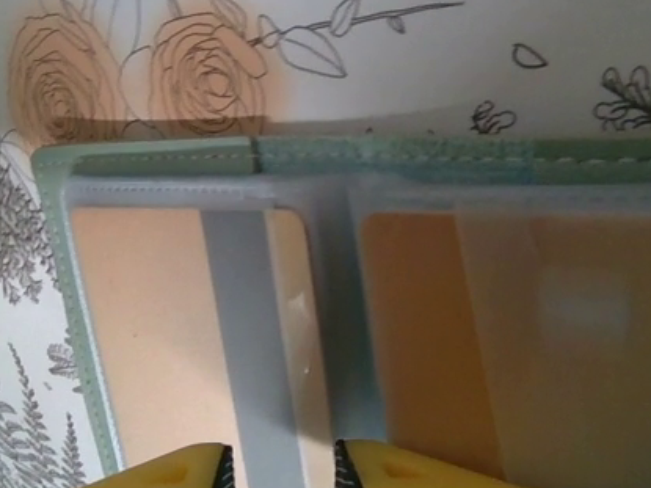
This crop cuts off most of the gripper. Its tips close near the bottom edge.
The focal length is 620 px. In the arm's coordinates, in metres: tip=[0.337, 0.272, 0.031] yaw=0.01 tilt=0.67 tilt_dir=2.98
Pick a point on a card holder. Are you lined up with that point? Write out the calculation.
Card holder: at (430, 157)
Going straight down, the gripper lands at: (309, 446)
Offset right in the picture ≈ 0.013 m
Offset up in the picture ≈ 0.046 m
Picture right, in the arm's axes = (cos(yaw), sin(yaw)) = (cos(0.01), sin(0.01)) = (1.000, 0.010)
Picture up, in the arm's axes = (-sin(yaw), cos(yaw)) = (-0.010, 1.000)
Move = offset right * picture right + offset up * picture up = 0.013 * (1.000, 0.010) + 0.046 * (-0.010, 1.000) = (0.013, 0.046) m
Target = tip + move = (0.337, 0.272) + (0.013, 0.046) = (0.350, 0.318) m
Length of the move = sqrt(0.013^2 + 0.046^2) = 0.048 m
Lined up (within 0.02 m)? 0.048 >= 0.02, so no
